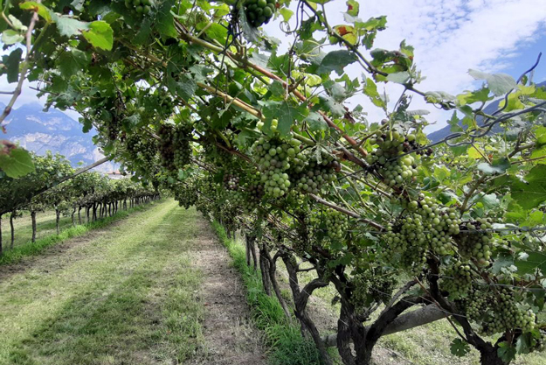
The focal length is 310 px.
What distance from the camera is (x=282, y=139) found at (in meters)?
1.40

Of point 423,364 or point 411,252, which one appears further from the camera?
point 423,364

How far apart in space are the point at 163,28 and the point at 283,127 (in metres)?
0.59

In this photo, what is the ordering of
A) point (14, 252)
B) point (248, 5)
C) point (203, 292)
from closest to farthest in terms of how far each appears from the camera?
point (248, 5), point (203, 292), point (14, 252)

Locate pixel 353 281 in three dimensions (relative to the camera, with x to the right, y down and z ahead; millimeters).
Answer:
(988, 1213, 3766)

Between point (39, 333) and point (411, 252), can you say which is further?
point (39, 333)

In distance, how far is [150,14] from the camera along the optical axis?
3.67 feet

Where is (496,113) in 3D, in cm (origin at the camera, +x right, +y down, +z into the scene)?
(92, -28, 126)

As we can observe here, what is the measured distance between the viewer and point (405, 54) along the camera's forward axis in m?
1.16

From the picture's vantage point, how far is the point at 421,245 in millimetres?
1841

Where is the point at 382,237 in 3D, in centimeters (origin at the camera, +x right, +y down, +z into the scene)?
(80, 40, 225)

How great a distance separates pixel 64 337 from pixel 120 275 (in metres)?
3.90

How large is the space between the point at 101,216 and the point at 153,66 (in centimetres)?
2472

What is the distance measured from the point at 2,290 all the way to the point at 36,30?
10267 millimetres

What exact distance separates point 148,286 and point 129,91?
7.78 metres

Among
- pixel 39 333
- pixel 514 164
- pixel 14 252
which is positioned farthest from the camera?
pixel 14 252

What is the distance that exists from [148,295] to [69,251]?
6.81 meters

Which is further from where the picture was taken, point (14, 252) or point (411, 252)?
point (14, 252)

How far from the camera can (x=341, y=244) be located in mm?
2705

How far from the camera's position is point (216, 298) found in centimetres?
817

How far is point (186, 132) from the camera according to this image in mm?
2203

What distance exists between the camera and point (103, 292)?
27.1ft

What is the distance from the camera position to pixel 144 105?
2.02m
